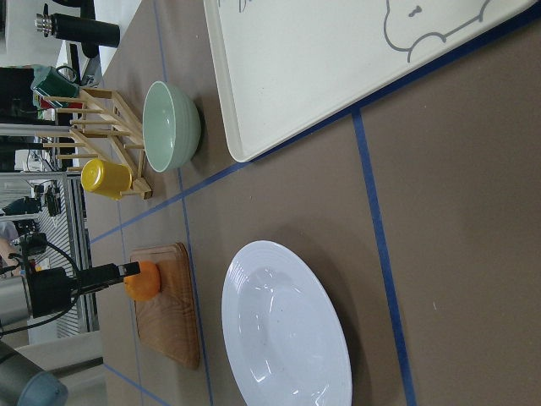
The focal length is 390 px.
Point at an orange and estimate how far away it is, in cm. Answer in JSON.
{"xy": [141, 287], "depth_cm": 72.5}
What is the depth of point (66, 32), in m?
1.14
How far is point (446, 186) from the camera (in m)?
0.29
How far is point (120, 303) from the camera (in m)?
1.04
